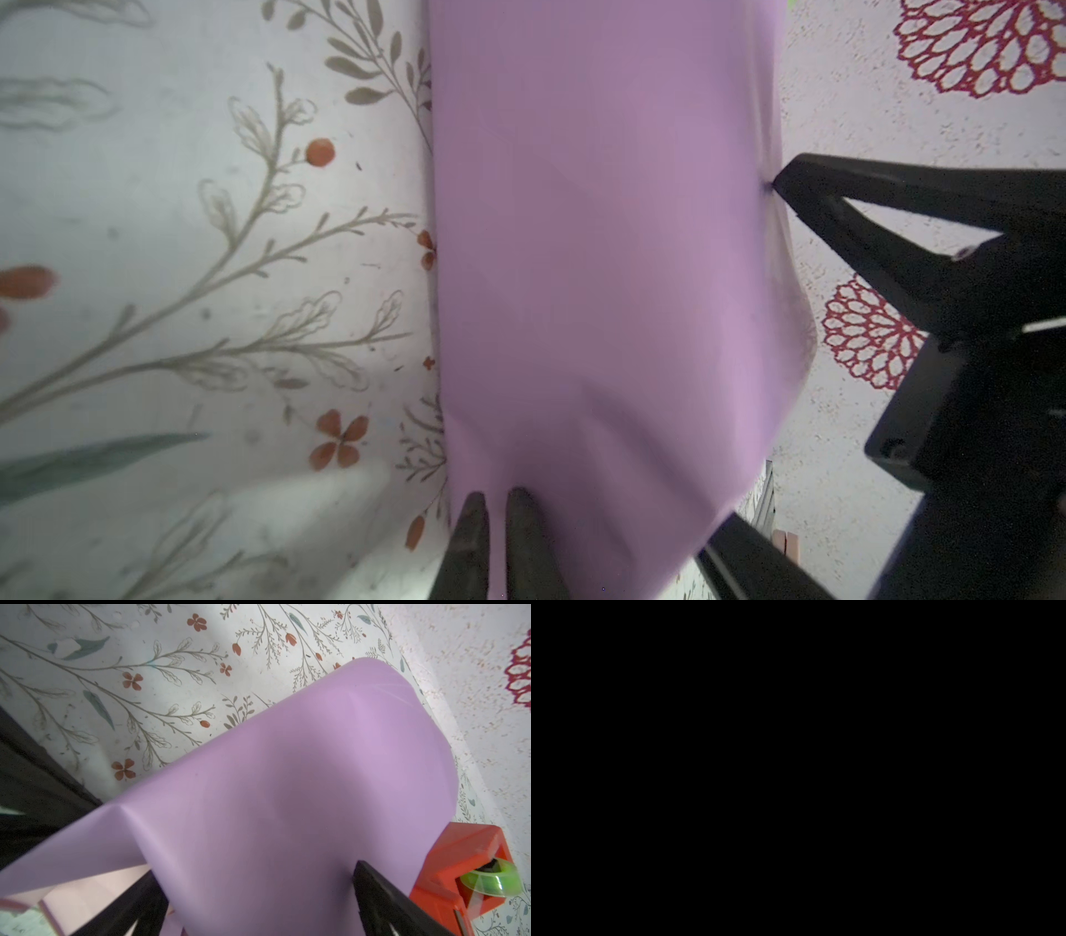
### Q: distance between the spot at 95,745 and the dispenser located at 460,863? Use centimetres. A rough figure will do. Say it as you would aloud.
thirty-four centimetres

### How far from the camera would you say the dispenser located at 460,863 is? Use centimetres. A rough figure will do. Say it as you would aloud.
nineteen centimetres

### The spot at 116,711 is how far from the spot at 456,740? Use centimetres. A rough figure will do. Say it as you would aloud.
fifty-five centimetres

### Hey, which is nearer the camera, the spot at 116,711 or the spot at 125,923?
the spot at 125,923

